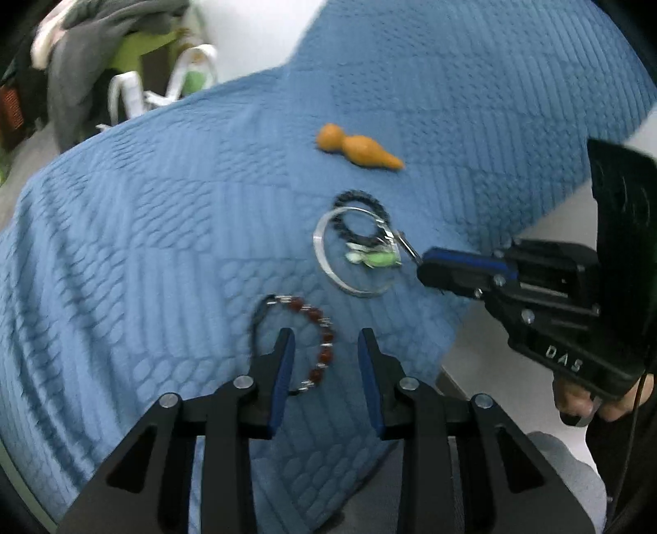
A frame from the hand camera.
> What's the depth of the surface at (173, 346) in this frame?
Roughly 122 mm.
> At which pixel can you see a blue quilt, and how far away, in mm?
(164, 247), 143 mm
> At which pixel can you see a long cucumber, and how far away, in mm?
Long cucumber not found.
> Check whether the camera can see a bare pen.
No.
